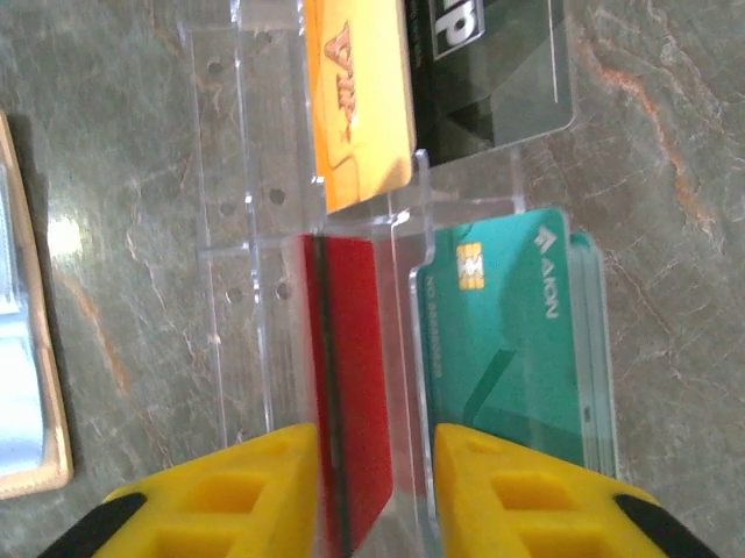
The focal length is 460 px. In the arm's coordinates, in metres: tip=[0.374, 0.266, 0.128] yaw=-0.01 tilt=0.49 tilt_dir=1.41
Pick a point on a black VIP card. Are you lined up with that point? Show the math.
Black VIP card: at (490, 58)
Where the gripper would land: (358, 362)
Offset right in the picture ≈ 0.027 m
Offset up in the picture ≈ 0.086 m
Picture right, in the arm's axes = (cos(yaw), sin(yaw)) = (cos(-0.01), sin(-0.01)) = (1.000, -0.010)
Picture up, in the arm's axes = (-sin(yaw), cos(yaw)) = (0.010, 1.000)
Move = offset right × picture right + offset up × picture up = 0.027 × (1.000, -0.010) + 0.086 × (0.010, 1.000) = (0.028, 0.086) m
Target = tip + move = (0.374, 0.266) + (0.028, 0.086) = (0.402, 0.352) m
Length of the move = √(0.028² + 0.086²) = 0.090 m
Lined up (within 0.02 m)? 0.090 ≥ 0.02, so no
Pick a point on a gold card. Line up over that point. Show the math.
Gold card: at (357, 49)
Where the gripper would land: (358, 362)
Offset right in the picture ≈ -0.004 m
Offset up in the picture ≈ 0.097 m
Picture right, in the arm's axes = (cos(yaw), sin(yaw)) = (cos(-0.01), sin(-0.01)) = (1.000, -0.010)
Picture up, in the arm's axes = (-sin(yaw), cos(yaw)) = (0.010, 1.000)
Move = offset right × picture right + offset up × picture up = -0.004 × (1.000, -0.010) + 0.097 × (0.010, 1.000) = (-0.003, 0.097) m
Target = tip + move = (0.374, 0.266) + (-0.003, 0.097) = (0.371, 0.363) m
Length of the move = √((-0.003)² + 0.097²) = 0.097 m
Lined up before moving (within 0.02 m)? 0.097 ≥ 0.02, so no
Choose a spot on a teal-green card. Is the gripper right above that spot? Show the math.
Teal-green card: at (503, 324)
Where the gripper would land: (358, 362)
Offset right in the picture ≈ 0.029 m
Offset up in the picture ≈ 0.024 m
Picture right, in the arm's axes = (cos(yaw), sin(yaw)) = (cos(-0.01), sin(-0.01)) = (1.000, -0.010)
Picture up, in the arm's axes = (-sin(yaw), cos(yaw)) = (0.010, 1.000)
Move = offset right × picture right + offset up × picture up = 0.029 × (1.000, -0.010) + 0.024 × (0.010, 1.000) = (0.029, 0.024) m
Target = tip + move = (0.374, 0.266) + (0.029, 0.024) = (0.403, 0.290) m
Length of the move = √(0.029² + 0.024²) = 0.038 m
Lined up (within 0.02 m)? 0.038 ≥ 0.02, so no
